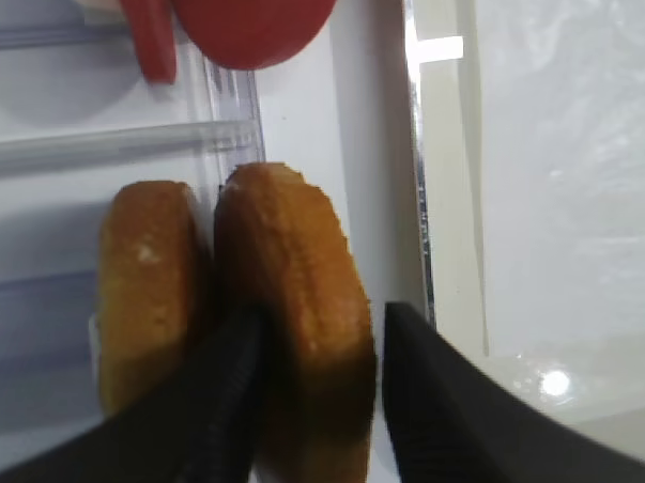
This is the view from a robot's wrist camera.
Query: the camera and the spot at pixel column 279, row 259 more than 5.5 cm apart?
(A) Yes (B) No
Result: A
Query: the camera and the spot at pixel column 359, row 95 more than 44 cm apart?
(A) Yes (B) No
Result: B
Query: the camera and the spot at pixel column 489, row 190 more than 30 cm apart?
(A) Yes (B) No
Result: B
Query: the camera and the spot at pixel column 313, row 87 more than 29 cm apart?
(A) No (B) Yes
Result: A
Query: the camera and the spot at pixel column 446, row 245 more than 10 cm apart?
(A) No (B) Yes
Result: B
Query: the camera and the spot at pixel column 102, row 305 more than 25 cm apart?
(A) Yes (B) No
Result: B
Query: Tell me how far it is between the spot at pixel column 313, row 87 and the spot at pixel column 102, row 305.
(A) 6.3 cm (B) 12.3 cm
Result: B
